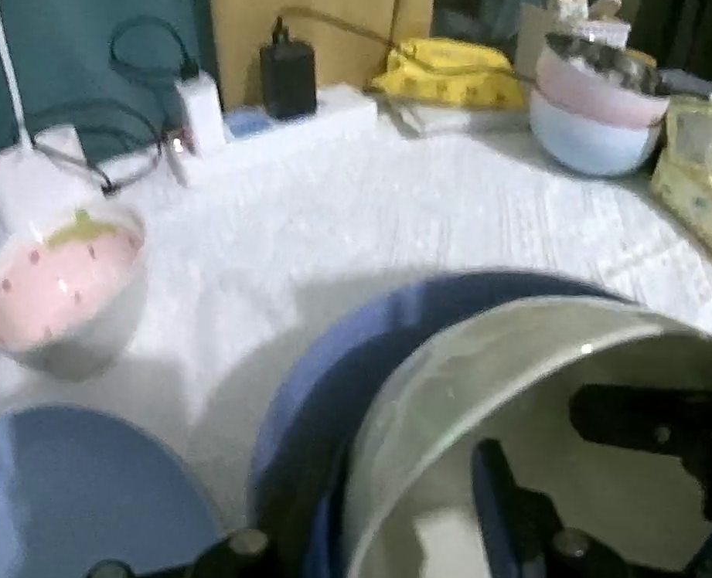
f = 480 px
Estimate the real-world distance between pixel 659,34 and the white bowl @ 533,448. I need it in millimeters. Somewhere around 1124 mm.
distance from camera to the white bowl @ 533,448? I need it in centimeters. Around 15.3 cm.
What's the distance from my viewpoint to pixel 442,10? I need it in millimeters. The depth is 681 mm.
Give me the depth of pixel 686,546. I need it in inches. 4.4 in.
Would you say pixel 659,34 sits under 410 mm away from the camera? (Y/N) N
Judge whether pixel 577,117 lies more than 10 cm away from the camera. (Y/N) Y
